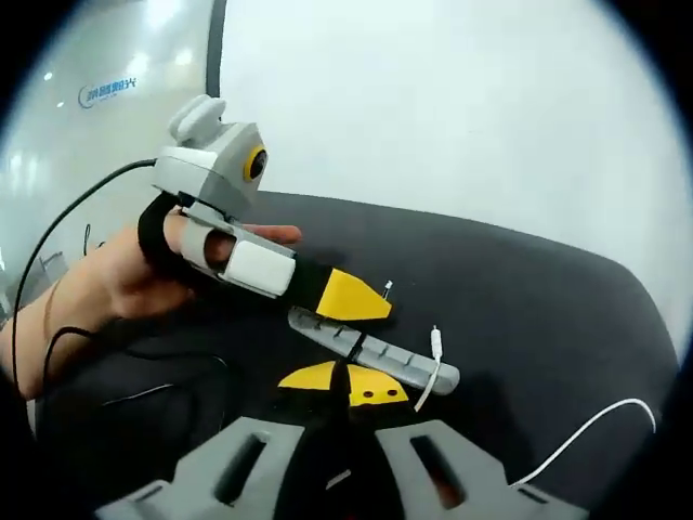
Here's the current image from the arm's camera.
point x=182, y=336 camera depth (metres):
0.143
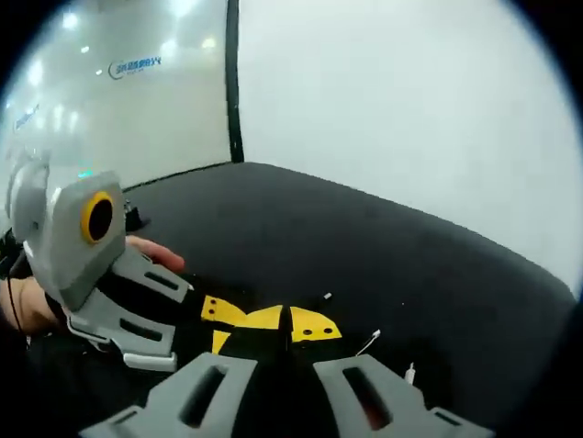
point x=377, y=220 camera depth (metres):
0.281
